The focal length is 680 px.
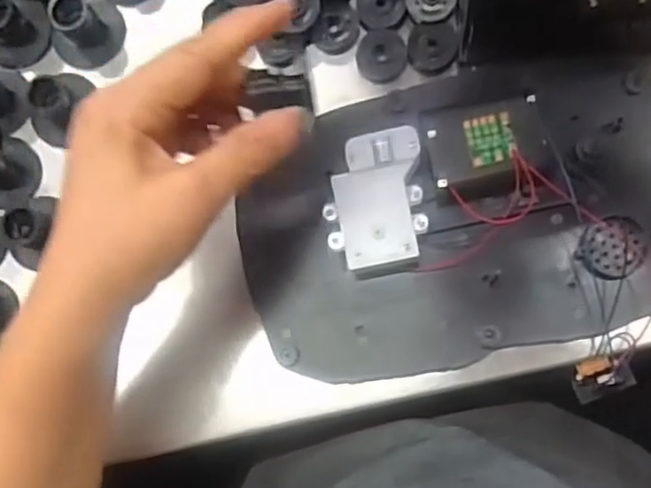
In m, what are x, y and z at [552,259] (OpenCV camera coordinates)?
(0.118, 0.009, 0.352)

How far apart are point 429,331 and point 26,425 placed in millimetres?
195

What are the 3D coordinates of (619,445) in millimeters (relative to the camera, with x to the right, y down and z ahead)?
(198, 136, 439)

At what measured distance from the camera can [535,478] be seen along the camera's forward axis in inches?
14.80

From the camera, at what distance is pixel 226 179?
27.1cm

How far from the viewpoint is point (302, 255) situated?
1.218 ft

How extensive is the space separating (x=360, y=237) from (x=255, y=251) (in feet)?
0.21

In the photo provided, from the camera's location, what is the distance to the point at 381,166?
34.8cm

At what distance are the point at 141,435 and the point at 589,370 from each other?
25.5 cm

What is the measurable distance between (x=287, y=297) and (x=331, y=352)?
0.04m

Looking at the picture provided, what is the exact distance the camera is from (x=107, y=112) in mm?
263

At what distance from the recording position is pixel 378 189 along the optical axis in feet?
1.14

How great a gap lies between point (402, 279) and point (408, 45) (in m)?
0.13

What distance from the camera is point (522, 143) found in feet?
1.14

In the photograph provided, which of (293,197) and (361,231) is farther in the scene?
(293,197)

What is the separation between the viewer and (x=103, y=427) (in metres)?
0.32

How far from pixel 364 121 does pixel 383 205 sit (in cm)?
5.9

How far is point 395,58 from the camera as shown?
386 millimetres

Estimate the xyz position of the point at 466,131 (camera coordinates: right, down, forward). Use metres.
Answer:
(0.072, -0.054, 0.353)
